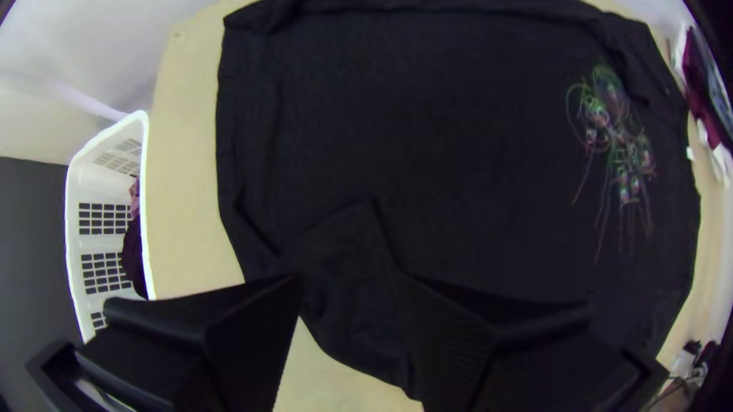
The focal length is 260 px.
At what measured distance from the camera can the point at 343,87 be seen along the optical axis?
21.7 cm

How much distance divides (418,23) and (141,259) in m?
0.589

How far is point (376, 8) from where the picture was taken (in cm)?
20.7

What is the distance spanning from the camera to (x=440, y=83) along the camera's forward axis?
20.1cm

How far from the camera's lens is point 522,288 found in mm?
183

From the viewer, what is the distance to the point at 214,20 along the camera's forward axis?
25.4 cm

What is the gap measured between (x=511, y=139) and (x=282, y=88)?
0.697 feet

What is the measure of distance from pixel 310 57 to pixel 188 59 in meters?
0.188

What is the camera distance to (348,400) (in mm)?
213

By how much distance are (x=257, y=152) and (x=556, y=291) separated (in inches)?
12.05

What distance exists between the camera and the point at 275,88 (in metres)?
0.229

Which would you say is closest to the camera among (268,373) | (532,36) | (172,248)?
(268,373)

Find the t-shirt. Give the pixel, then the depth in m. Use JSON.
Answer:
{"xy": [459, 138], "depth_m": 0.192}

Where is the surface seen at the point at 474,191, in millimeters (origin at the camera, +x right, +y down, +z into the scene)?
(100, -15, 191)

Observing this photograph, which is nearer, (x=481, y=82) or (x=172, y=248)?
(x=481, y=82)

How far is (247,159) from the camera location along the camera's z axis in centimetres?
23.1

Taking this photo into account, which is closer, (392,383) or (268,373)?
(268,373)

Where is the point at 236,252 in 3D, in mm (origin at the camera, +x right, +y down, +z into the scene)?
(-107, 39, 234)
